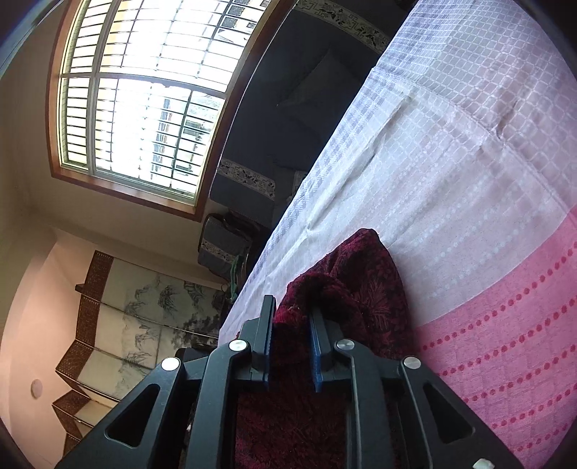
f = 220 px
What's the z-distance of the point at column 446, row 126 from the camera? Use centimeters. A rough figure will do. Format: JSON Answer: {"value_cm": 12}
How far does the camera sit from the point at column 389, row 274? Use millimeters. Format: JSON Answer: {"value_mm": 134}
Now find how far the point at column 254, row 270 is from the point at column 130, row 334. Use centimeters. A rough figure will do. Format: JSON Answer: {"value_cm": 189}
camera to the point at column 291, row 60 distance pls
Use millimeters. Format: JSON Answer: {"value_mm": 708}
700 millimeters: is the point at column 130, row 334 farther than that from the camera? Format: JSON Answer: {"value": true}
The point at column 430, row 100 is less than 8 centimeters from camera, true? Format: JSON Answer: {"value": false}
